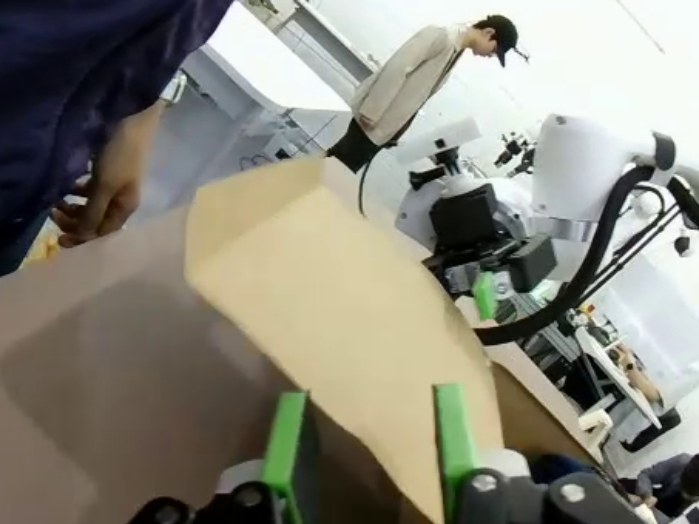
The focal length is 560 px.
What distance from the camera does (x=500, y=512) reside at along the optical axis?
0.095 meters

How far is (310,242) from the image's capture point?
11.93 inches

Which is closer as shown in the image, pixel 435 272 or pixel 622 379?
pixel 435 272

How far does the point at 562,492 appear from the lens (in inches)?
3.90

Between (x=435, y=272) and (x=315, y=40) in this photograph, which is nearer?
(x=435, y=272)

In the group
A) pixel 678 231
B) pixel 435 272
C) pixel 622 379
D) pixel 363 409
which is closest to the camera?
pixel 363 409

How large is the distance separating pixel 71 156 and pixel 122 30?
93 mm

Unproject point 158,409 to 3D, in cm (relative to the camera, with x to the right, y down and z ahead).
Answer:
(-9.0, 6.9, 24.8)

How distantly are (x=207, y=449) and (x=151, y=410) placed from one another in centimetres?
3.3

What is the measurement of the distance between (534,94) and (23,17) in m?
3.841

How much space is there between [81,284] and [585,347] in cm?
247.2

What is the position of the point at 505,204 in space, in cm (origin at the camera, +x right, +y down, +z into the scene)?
(13.9, -5.2, 48.7)

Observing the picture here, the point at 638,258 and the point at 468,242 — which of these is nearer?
the point at 468,242

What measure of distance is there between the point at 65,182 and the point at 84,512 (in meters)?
0.208

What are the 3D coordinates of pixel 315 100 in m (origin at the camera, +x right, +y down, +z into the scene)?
(-0.067, -0.311, 1.053)

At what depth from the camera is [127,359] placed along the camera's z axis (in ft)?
0.835

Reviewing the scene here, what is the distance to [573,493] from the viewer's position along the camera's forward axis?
98 mm

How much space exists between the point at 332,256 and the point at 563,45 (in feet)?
12.478

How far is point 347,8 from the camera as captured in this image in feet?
12.145

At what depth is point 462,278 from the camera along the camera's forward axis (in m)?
0.429

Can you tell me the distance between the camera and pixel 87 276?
0.889ft

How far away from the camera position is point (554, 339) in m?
2.265

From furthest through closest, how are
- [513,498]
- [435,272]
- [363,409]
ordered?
[435,272] > [363,409] > [513,498]
